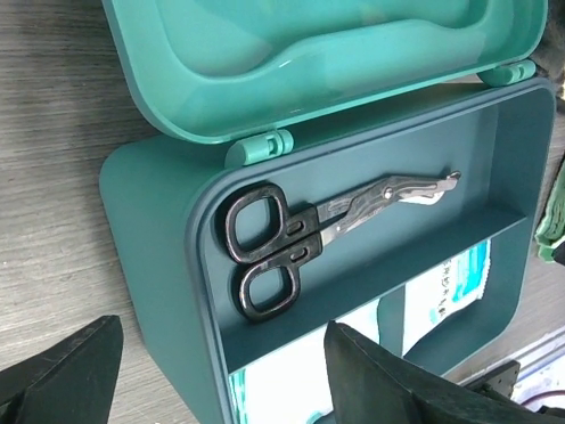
Can you tell how far the scissors is from the camera?
Answer:
19.6 centimeters.
distance left right from fingers to the scissors?
Answer:
3.5 centimeters right.
Is the lid less than 4.4 centimeters from the gripper's fingertips? Reply YES or NO.
Answer:
NO.
